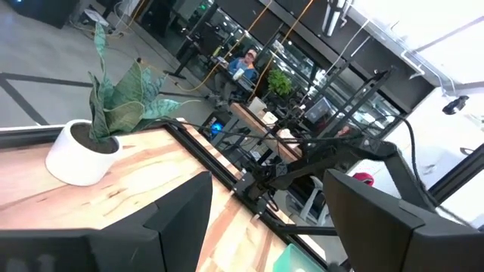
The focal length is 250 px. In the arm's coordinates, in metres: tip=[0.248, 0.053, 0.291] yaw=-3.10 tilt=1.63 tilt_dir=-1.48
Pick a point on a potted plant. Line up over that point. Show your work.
Potted plant: at (126, 104)
Spot straight below the gripper: below the image
Gap right in the image ≈ -0.134 m
Gap up in the image ≈ 0.242 m
Image right, in the arm's axes = (cos(yaw), sin(yaw)) = (cos(-3.10), sin(-3.10)) = (-0.999, -0.042)
Image up, in the arm's axes = (-sin(yaw), cos(yaw)) = (0.042, -0.999)
Move = gap right × image right + gap up × image up = -0.134 × (-0.999, -0.042) + 0.242 × (0.042, -0.999) = (0.144, -0.236) m
Goal = tip + move = (0.248, 0.053) + (0.144, -0.236) = (0.392, -0.183) m
Distance to move = √(0.144² + (-0.236)²) = 0.276 m
Lined up before moving (within 0.02 m)? 0.276 ≥ 0.02, so no
